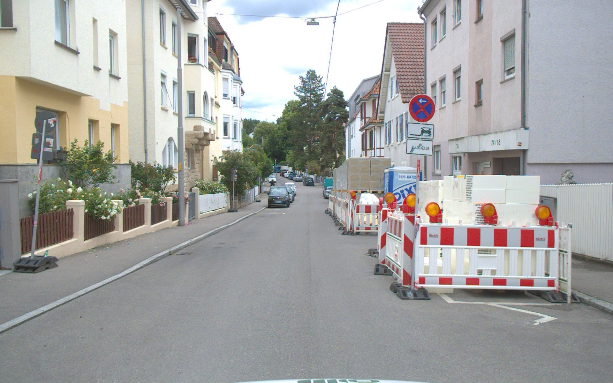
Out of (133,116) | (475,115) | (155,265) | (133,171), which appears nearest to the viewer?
(155,265)

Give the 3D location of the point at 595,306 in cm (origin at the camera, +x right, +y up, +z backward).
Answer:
(395, -156, -716)

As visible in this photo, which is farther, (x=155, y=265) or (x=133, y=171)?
(x=133, y=171)

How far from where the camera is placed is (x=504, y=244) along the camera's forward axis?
25.0ft

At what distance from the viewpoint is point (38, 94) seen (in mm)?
14343

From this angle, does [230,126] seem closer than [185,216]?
No

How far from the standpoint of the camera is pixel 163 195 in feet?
74.7

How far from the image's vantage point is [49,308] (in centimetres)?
706

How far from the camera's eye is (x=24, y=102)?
13605 mm

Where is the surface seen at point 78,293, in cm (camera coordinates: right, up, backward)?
(-368, -158, -813)

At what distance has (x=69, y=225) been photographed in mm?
11952

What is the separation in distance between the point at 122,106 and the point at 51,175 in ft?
21.5

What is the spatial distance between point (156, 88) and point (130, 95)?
1.27 m

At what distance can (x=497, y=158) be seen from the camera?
1664cm

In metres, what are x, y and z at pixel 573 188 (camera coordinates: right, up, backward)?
(6.08, 0.00, -11.94)

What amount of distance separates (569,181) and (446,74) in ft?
32.9

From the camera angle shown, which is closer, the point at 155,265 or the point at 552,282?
the point at 552,282

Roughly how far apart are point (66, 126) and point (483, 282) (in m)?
13.6

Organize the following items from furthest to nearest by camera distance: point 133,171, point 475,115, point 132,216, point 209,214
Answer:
point 209,214 → point 133,171 → point 475,115 → point 132,216

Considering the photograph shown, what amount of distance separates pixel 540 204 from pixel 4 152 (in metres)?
13.9

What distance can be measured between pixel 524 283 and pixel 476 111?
11.7 metres

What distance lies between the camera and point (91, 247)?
12.9 metres

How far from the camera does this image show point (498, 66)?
1617 cm
